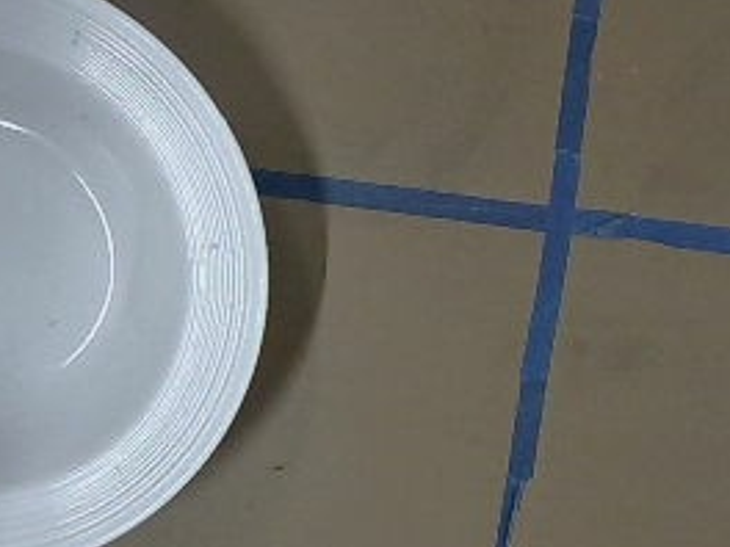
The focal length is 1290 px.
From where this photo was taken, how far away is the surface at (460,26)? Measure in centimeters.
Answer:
approximately 47 cm
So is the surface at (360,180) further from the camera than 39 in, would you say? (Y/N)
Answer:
N
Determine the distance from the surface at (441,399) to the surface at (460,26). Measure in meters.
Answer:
approximately 0.14 m
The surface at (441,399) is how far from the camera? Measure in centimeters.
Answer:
approximately 50 cm
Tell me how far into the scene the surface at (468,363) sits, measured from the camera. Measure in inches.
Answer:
approximately 19 in
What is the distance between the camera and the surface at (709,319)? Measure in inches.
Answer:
approximately 19 in
